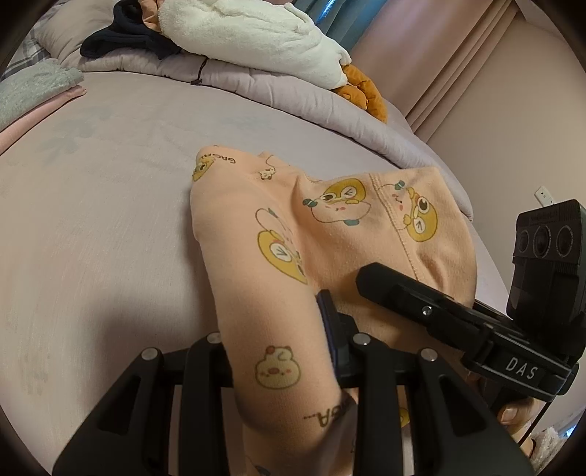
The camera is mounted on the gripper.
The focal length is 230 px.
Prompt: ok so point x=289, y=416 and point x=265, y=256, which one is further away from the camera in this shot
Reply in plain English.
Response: Point x=265, y=256 is further away.

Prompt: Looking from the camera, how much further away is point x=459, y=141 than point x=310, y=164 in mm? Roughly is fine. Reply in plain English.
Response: 676 mm farther.

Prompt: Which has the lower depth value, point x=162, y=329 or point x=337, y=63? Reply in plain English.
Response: It looks like point x=162, y=329 is nearer.

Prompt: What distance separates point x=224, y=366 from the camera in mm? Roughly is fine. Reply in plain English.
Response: The depth is 68 mm.

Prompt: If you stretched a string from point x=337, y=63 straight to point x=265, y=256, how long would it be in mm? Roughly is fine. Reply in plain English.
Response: About 589 mm.

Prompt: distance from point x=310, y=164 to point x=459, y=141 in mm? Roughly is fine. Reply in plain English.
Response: Around 1282 mm.

